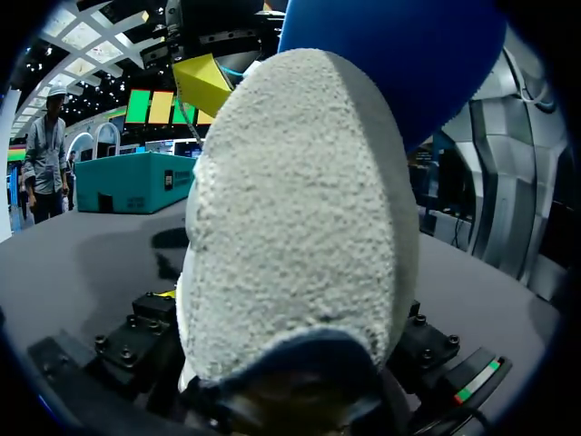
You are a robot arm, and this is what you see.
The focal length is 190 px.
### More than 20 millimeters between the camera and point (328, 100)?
yes

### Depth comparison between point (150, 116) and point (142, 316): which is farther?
point (150, 116)

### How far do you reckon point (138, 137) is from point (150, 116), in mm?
645 millimeters

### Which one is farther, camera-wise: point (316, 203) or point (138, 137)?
point (138, 137)

